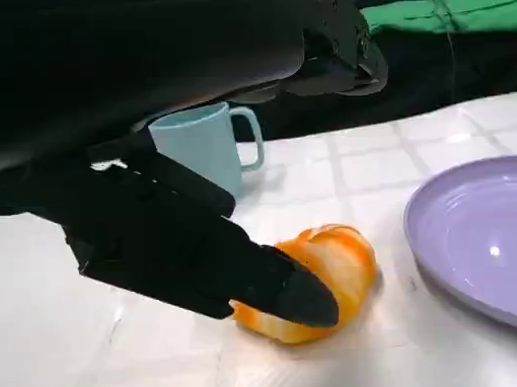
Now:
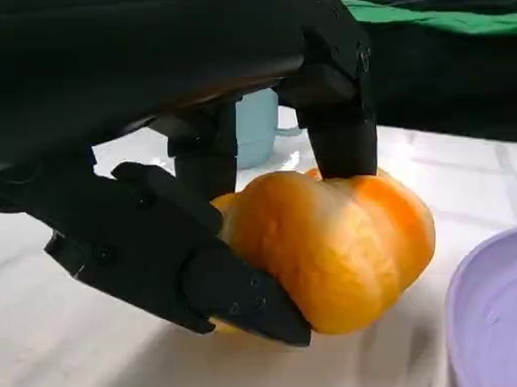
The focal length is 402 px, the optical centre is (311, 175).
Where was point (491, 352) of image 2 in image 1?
[434, 253]
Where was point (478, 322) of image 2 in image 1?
[423, 240]
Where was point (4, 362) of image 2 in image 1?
[174, 368]
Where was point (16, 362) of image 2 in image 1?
[181, 365]
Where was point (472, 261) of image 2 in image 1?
[409, 209]
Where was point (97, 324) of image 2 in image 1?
[212, 329]
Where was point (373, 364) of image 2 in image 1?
[379, 283]
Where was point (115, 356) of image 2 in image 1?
[236, 338]
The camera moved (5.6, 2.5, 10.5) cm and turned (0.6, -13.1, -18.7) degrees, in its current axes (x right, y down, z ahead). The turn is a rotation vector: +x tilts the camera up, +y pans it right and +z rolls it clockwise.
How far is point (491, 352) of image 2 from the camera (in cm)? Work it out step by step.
In image 1: (434, 253)
Lens distortion: small
Corrected for the turn = (434, 253) rotated by (-0.6, 13.1, 18.7) degrees = (506, 320)
Disparity in y = 320 - 352 = -32 px
Pixels from centre = 320 - 175 = 145 px
Depth = (focal length * move down - pixels from centre * move ahead) / disparity = (402 * 2.5 - 145 * 10.5) / (-32) = (1005 - 1522.5) / (-32) = -517.5 / (-32) = 16.2 cm
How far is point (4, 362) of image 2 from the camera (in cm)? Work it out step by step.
In image 1: (174, 368)
Lens distortion: too large to triangulate
Estimated depth: about 15.0 cm
